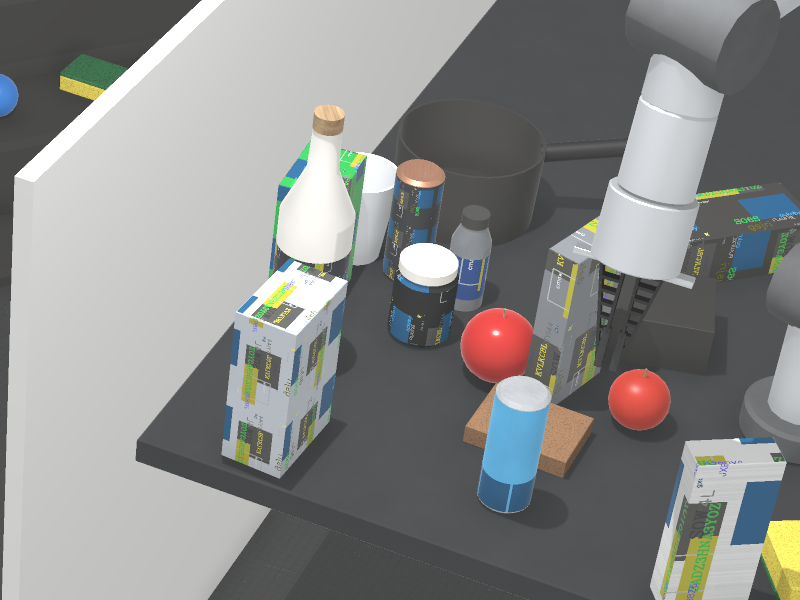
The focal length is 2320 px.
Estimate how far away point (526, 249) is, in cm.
262.9
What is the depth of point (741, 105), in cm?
296.0
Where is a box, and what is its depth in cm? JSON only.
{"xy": [718, 519], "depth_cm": 210.0}
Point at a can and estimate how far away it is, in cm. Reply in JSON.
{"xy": [513, 444], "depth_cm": 219.3}
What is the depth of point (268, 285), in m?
2.207
